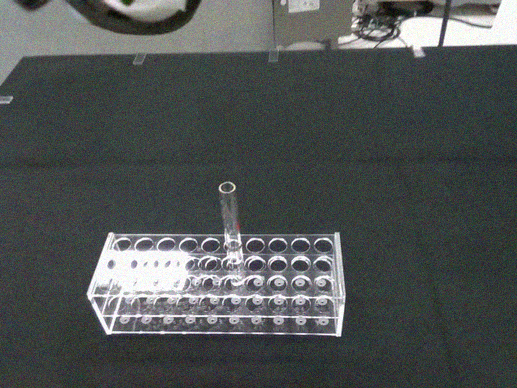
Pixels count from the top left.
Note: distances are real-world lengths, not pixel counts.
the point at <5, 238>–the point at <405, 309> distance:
49.6 cm
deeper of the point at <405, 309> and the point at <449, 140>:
the point at <449, 140>
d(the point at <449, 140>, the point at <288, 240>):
36.3 cm
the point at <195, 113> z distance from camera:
82.0 cm
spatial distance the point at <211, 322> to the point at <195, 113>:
40.2 cm
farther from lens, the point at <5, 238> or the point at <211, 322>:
the point at <5, 238>
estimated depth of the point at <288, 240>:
52.0 cm
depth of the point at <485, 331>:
51.7 cm
